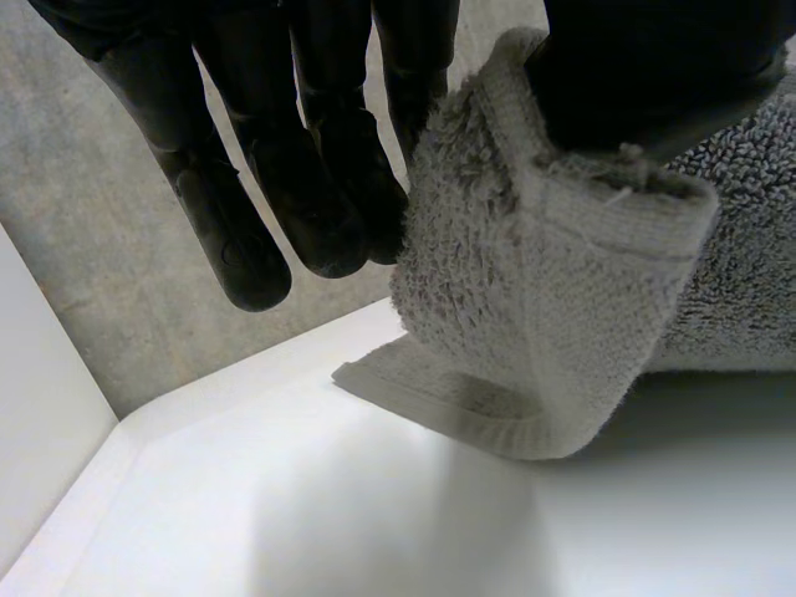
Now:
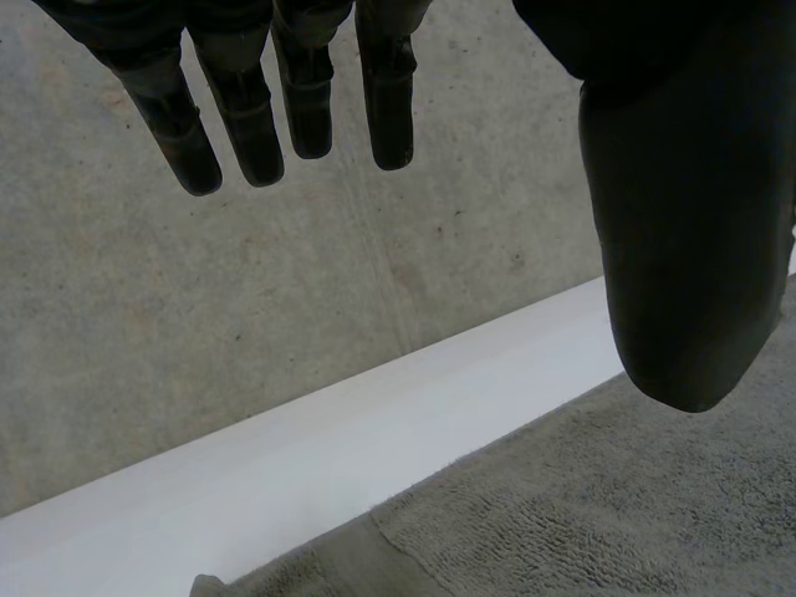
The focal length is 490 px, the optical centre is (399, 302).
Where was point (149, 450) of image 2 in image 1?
[286, 334]
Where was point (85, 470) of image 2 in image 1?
[232, 351]
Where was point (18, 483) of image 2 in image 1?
[179, 361]
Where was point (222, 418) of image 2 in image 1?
[348, 303]
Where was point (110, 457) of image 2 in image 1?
[252, 339]
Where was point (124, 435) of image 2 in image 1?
[263, 320]
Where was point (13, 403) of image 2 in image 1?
[165, 291]
